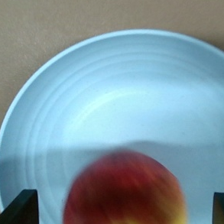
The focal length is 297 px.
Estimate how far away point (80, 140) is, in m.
0.21
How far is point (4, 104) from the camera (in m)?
0.22
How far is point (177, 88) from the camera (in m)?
0.21
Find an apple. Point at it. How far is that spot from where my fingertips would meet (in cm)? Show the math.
Where the fingertips would meet: at (125, 209), depth: about 16.4 cm
Apple: at (125, 213), depth: about 15.6 cm
Ahead = object depth - fingertip depth = 15.6 - 16.4 = -0.8 cm
Right of the fingertips: about 0.0 cm
Down from the fingertips: about -0.1 cm
Total distance = sqrt(ahead^2 + right^2 + down^2) = sqrt((-0.8)^2 + 0.0^2 + (-0.1)^2) = 0.8 cm
